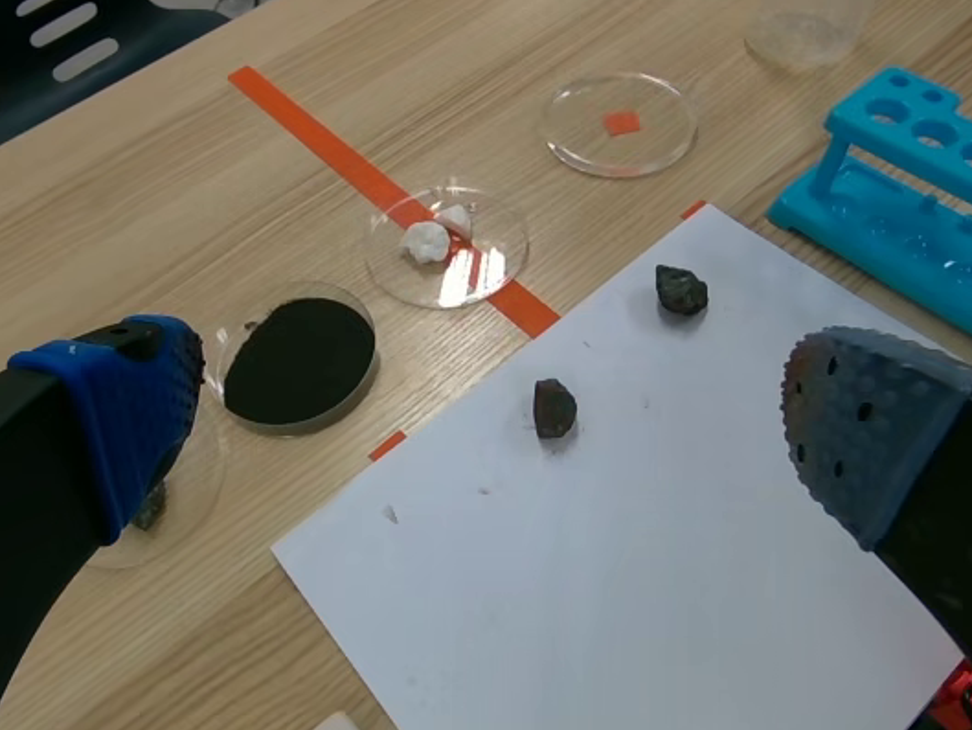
**The red square seen at (x=621, y=124) to the blue test-tube rack seen at (x=901, y=192), how far? Round it.**
~16 cm

**How wide does the dark rock measure? Round it.**
~2 cm

**How far are the white paper sheet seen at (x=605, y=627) and the dark rock seen at (x=555, y=409) from each other? Round it.**
~9 cm

**Which object has the greater depth, the blue test-tube rack or the red square?**
The red square

